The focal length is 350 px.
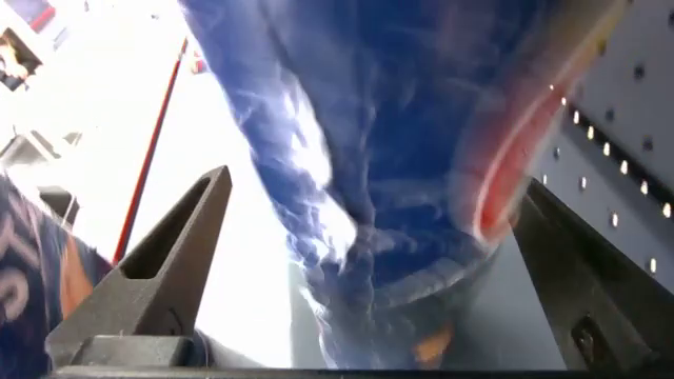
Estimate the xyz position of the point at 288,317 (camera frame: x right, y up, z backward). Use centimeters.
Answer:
(-2.7, -7.5, -20.0)

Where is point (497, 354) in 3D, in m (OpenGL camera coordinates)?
(0.084, -0.085, -0.175)

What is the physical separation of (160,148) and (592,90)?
1.081ft

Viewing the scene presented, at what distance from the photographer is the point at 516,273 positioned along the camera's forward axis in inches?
7.85

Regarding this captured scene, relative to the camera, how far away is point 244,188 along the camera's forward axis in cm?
26.8

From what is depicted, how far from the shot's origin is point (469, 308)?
0.192 m

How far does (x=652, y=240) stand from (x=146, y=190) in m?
0.333

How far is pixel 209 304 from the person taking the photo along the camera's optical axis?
0.693ft

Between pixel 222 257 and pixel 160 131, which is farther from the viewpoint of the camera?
pixel 160 131

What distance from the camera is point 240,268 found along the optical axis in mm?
224

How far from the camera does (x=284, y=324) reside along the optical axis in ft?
0.649

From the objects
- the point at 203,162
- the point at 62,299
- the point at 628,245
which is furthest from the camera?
the point at 203,162

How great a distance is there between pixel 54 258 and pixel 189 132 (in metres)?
0.211

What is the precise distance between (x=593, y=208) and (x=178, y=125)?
0.337m

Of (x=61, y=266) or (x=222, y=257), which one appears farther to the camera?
(x=222, y=257)

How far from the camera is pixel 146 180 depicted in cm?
29.7

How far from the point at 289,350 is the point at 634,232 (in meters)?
0.185

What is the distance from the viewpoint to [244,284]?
0.710 feet

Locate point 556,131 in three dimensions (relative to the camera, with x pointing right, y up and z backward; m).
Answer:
(0.138, 0.036, -0.213)

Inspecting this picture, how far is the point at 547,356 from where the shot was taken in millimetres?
172

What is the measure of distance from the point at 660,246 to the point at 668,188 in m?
0.026

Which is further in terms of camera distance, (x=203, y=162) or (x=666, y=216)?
(x=203, y=162)

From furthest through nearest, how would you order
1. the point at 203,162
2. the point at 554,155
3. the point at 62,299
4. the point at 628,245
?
the point at 203,162 → the point at 554,155 → the point at 628,245 → the point at 62,299
